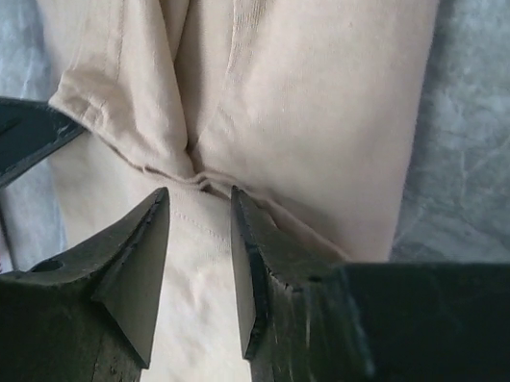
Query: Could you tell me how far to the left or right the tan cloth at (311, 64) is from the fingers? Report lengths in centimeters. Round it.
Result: right: 3 cm
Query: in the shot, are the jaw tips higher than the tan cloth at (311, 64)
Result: no
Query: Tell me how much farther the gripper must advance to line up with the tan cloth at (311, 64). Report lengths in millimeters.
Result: 6 mm
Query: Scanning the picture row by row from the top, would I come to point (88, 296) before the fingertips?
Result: no
